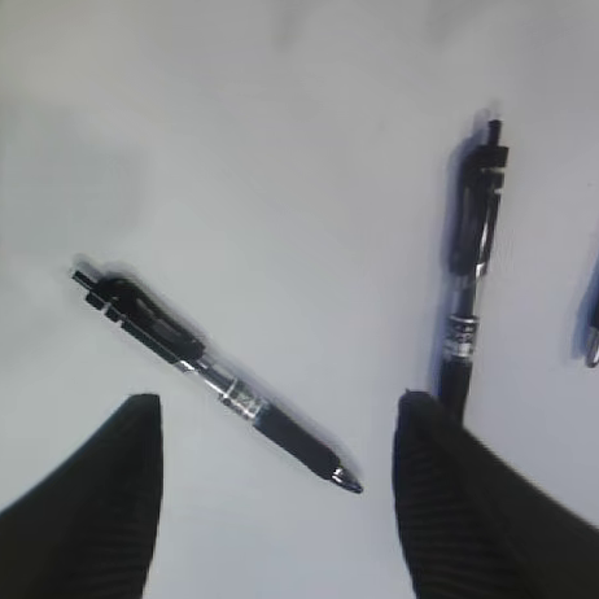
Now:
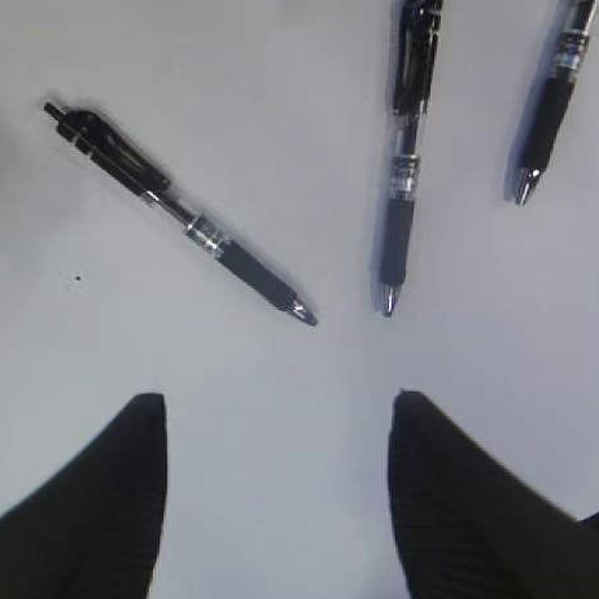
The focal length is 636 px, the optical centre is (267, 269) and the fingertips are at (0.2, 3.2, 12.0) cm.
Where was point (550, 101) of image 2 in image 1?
out of view
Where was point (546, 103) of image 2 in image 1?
out of view
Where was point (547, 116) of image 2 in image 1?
out of view
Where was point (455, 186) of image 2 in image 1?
[517, 347]
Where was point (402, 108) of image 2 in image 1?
[459, 269]
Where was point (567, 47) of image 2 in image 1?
out of view
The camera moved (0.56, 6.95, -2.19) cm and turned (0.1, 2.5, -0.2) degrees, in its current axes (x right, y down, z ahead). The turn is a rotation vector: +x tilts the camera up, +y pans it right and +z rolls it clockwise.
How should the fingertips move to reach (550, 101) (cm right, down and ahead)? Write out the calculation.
In image 1: out of view, so can't triangulate
Depth by eye ≈ 27.1 cm
Right of the camera ≈ 11.9 cm
Down from the camera ≈ -7.1 cm
Offset = (right, down, depth) − fingertips = (11.9, -7.1, 27.1) − (0.2, 3.2, 12.0) = (11.7, -10.3, 15.1) cm
Would closing now pinch that exact spot? no
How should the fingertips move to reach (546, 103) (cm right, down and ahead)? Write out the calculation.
In image 1: out of view, so can't triangulate
Depth by eye ≈ 27.2 cm
Right of the camera = (x − centre x) × depth / focal length = (546 − 267) × 27.2 / 636 = 11.9 cm
Down from the camera = (y − centre y) × depth / focal length = (103 − 269) × 27.2 / 636 = -7.1 cm
Offset = (right, down, depth) − fingertips = (11.9, -7.1, 27.2) − (0.2, 3.2, 12.0) = (11.7, -10.3, 15.2) cm
Would closing now pinch that exact spot? no
